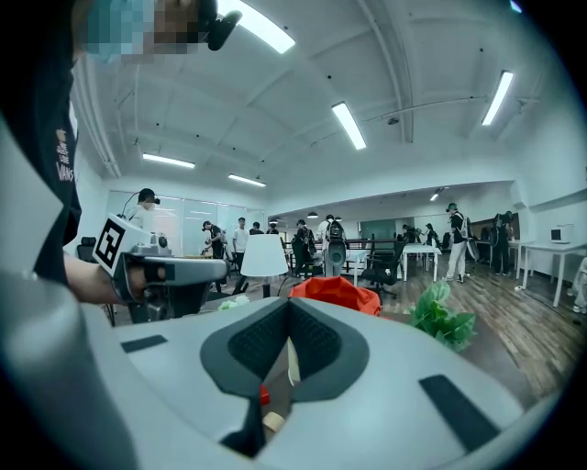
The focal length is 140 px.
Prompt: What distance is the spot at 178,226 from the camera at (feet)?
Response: Roughly 11.2 ft

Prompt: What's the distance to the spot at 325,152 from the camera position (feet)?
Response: Roughly 12.4 ft

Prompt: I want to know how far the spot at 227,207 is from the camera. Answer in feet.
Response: Roughly 15.0 ft

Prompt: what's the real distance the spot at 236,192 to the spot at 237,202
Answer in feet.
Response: Roughly 1.3 ft

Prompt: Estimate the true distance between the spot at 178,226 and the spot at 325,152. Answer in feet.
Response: Roughly 16.1 ft

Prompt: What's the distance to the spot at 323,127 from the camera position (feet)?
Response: Roughly 9.3 ft

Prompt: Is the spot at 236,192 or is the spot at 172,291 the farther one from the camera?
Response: The spot at 236,192

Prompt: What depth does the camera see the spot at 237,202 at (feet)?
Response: Roughly 15.9 ft

